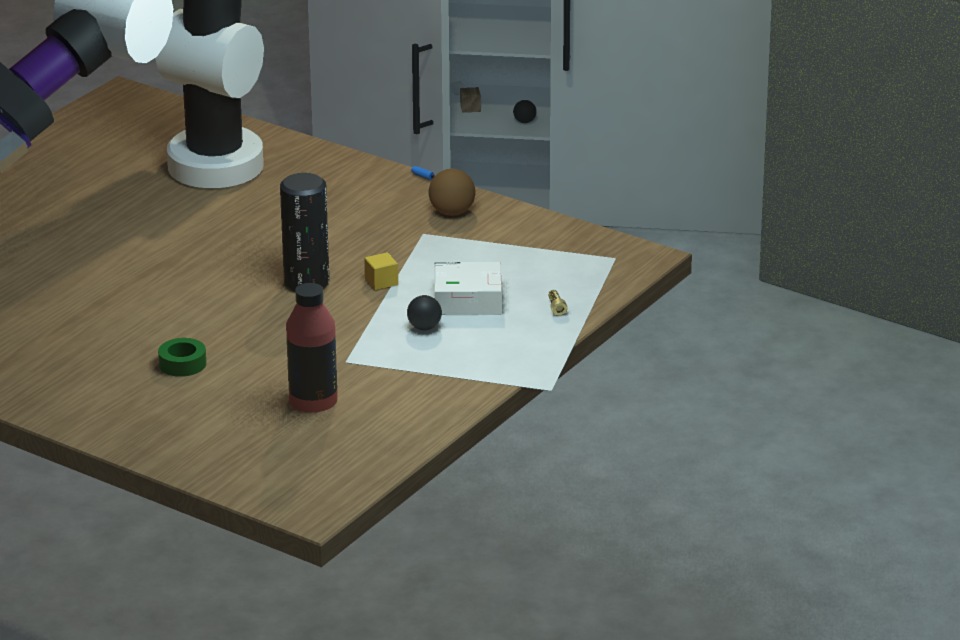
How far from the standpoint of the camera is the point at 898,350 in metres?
4.953

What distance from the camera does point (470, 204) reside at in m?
3.766

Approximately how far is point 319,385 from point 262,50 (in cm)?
60.7

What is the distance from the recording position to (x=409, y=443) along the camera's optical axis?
333.9 cm

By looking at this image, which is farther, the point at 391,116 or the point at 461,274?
the point at 391,116

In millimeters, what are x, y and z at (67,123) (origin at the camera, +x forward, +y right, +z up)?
(4005, -529, 252)

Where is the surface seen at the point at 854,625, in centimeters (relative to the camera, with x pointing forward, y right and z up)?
(431.1, 51.7, -42.2)

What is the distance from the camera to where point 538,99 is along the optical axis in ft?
17.658

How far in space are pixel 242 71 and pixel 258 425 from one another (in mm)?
597

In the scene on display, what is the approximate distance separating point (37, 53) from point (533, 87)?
6.833ft

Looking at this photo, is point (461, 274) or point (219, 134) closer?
point (461, 274)

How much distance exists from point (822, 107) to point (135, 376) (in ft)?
5.821

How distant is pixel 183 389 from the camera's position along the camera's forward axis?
343.7cm

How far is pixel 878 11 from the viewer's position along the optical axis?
4.788 m

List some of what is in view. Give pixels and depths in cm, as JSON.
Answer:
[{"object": "can", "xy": [304, 230], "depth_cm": 357.5}]

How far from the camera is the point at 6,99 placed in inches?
133.86

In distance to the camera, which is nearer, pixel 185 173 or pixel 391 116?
pixel 185 173

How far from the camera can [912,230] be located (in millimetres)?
4927
